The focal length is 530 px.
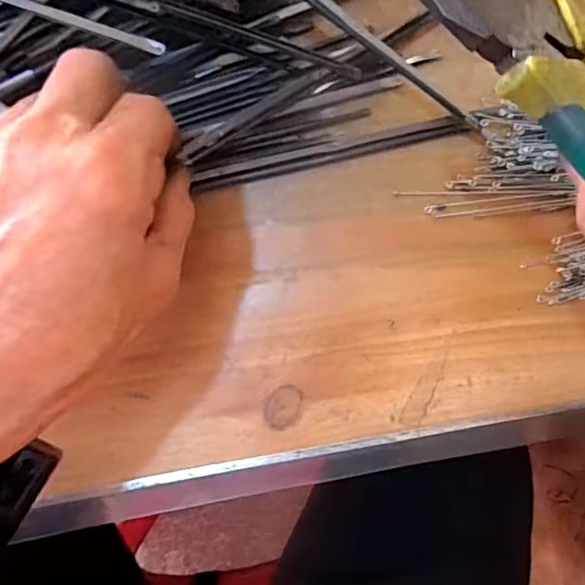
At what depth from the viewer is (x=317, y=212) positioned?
259 mm

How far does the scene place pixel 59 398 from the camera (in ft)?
0.60

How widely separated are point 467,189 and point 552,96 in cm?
12.0

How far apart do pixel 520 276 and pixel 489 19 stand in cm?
14.5

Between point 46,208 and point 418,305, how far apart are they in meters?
0.16

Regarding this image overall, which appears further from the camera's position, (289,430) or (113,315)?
(289,430)

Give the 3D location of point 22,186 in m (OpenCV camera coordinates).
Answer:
(-0.076, -0.030, 0.172)

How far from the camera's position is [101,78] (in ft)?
0.66

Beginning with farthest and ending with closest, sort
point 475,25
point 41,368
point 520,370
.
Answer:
point 520,370 → point 41,368 → point 475,25

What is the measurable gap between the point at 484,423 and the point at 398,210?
112 millimetres

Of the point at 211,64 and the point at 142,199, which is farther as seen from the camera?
the point at 211,64

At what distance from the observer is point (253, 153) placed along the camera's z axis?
0.853 feet

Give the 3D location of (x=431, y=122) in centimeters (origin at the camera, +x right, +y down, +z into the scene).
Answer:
(7.0, -8.4, 25.9)

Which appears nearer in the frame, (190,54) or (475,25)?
(475,25)

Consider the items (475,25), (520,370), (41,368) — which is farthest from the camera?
(520,370)

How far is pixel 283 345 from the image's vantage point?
25.4cm

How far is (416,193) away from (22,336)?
6.85 inches

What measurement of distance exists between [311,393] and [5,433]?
0.12 metres

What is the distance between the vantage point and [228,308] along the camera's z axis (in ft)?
0.84

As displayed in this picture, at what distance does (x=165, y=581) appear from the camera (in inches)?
17.57

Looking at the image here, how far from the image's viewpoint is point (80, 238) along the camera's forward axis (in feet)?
0.57

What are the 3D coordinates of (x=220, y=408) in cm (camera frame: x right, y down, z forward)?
(-3.1, 5.4, 25.3)

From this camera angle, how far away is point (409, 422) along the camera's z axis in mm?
246
